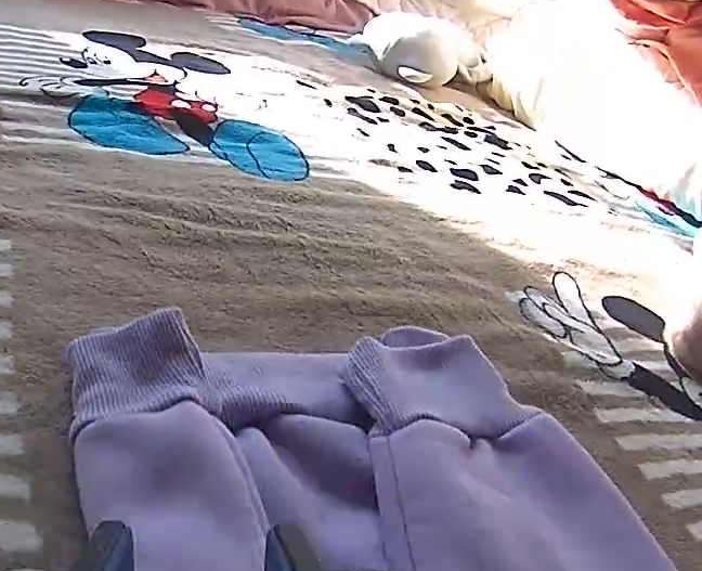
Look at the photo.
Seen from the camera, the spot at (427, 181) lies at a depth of 67.3 cm.
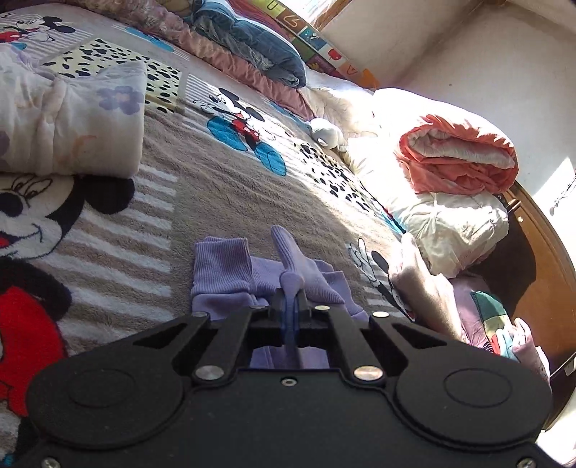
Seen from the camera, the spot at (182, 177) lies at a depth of 28.1 cm.
